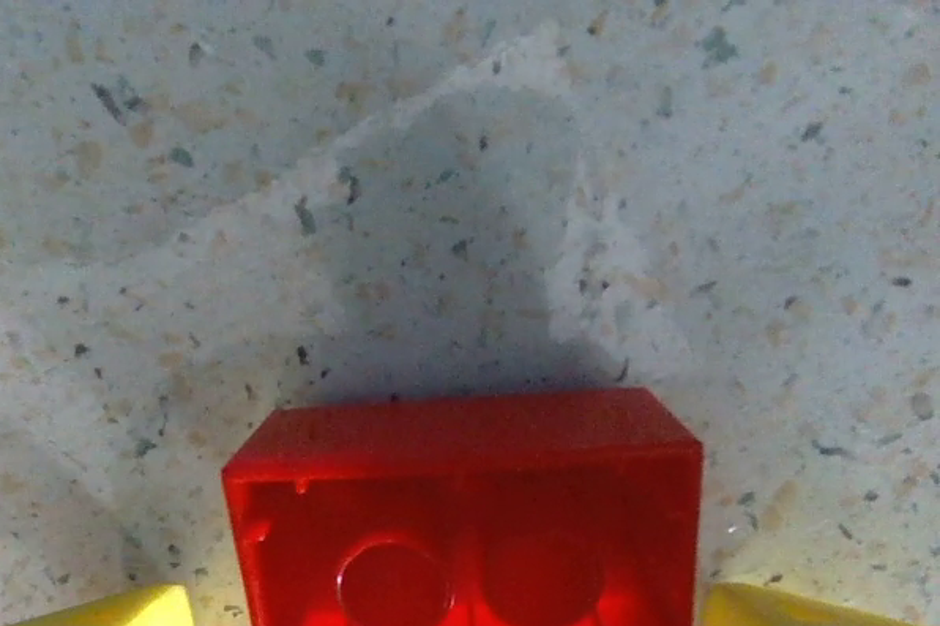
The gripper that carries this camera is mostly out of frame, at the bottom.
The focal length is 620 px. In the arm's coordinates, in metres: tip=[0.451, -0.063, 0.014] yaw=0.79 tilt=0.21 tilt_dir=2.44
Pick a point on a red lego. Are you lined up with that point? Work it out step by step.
Red lego: at (451, 555)
Spot straight below the gripper: (446, 613)
Offset right in the picture ~ 0.001 m
Offset up in the picture ~ 0.021 m
Picture right, in the arm's axes = (cos(yaw), sin(yaw)) = (cos(0.79), sin(0.79)) = (0.704, 0.710)
Picture up, in the arm's axes = (-sin(yaw), cos(yaw)) = (-0.710, 0.704)
Move = offset right * picture right + offset up * picture up = 0.001 * (0.704, 0.710) + 0.021 * (-0.710, 0.704) = (-0.014, 0.015) m
Goal = tip + move = (0.451, -0.063) + (-0.014, 0.015) = (0.437, -0.048) m
Length of the move = sqrt((-0.014)**2 + 0.015**2) = 0.021 m
Lined up (within 0.02 m)? 0.021 >= 0.02, so no
